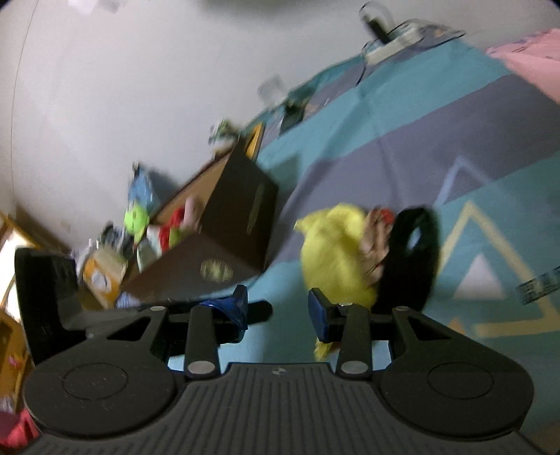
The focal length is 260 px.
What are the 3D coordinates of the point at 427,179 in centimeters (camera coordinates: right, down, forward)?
(15.3, -5.0, 23.7)

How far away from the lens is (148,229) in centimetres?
52.2

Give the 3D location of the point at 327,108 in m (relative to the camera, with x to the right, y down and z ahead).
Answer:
(0.101, -0.256, 0.515)

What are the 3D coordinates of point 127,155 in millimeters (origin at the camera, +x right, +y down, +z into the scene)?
(-627, -295, 913)

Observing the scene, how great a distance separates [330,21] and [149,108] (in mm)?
644

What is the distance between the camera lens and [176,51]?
1.978 ft

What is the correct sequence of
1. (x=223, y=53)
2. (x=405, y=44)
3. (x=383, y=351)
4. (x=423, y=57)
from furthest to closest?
1. (x=223, y=53)
2. (x=405, y=44)
3. (x=423, y=57)
4. (x=383, y=351)

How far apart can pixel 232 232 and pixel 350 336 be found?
0.259 m

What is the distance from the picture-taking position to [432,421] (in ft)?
0.115

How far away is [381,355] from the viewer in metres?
0.160

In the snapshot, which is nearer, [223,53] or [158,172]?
[223,53]

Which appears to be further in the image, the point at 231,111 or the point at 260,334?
the point at 231,111

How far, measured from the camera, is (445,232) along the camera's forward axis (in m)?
0.191

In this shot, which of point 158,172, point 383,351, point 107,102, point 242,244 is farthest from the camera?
point 158,172

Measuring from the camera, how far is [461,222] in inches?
7.22

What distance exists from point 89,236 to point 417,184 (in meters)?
1.873

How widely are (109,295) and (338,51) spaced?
3.866 ft

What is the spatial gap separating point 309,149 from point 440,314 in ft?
1.231

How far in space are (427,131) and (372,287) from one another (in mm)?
218

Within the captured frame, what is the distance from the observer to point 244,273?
32.9 centimetres

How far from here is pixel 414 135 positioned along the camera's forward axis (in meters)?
0.287

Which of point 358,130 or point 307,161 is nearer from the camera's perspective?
point 358,130

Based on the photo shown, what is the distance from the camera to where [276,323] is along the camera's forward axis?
0.264 m
